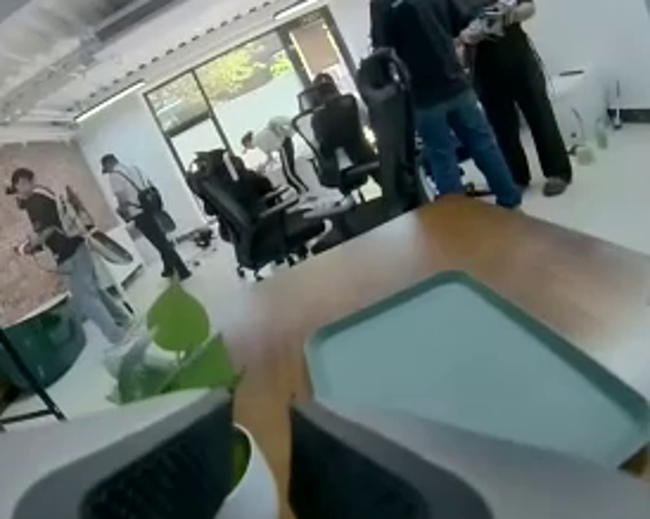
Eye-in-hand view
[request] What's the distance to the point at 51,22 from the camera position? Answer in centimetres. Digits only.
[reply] 230.4
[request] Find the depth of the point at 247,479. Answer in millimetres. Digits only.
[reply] 246
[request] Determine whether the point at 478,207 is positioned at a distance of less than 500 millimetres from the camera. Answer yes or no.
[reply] no
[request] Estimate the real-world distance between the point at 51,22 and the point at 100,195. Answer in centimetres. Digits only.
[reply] 304.0
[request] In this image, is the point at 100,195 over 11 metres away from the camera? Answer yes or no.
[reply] no
